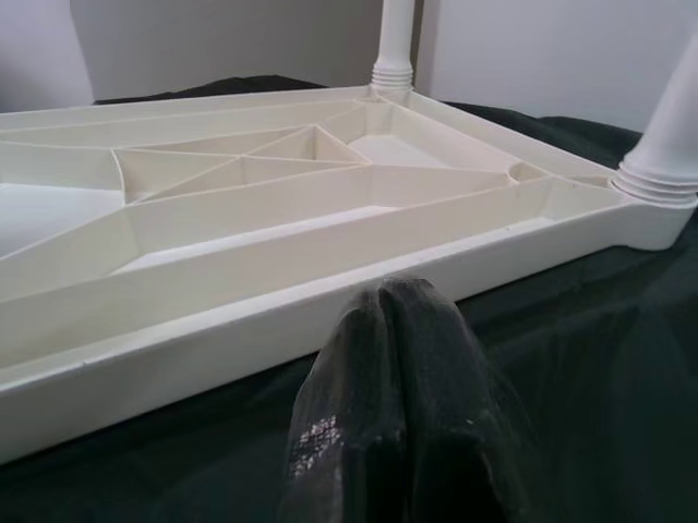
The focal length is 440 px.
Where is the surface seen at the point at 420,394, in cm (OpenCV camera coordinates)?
(1.0, 2.0, 6.3)

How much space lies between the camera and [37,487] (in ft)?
0.45

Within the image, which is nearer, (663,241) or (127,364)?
(127,364)

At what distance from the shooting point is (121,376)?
0.474ft

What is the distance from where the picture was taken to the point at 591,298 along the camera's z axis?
233 mm

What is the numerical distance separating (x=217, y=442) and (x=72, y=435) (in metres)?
0.05

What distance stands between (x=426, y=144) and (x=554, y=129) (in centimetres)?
18.7

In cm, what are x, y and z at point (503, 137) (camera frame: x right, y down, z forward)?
(12.5, -9.5, 35.5)

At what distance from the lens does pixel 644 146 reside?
0.26 meters

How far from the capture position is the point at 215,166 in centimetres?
30.1

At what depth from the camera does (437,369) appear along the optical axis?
0.06m

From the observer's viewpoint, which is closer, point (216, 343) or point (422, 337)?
point (422, 337)

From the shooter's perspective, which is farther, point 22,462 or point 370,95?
point 370,95

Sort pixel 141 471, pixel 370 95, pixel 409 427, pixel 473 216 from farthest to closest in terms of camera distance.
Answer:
pixel 370 95 → pixel 473 216 → pixel 141 471 → pixel 409 427

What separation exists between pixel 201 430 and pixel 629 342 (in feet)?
0.63

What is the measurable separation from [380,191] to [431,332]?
9.06 inches

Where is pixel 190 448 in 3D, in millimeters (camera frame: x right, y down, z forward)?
(-54, 66, 150)

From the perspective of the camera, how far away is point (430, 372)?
64 mm

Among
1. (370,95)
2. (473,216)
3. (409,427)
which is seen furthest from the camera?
(370,95)

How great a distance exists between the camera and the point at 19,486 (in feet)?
0.45

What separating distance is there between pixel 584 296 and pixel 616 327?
0.081ft

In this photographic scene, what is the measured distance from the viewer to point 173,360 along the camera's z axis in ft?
0.50

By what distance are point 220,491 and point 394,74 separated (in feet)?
1.55
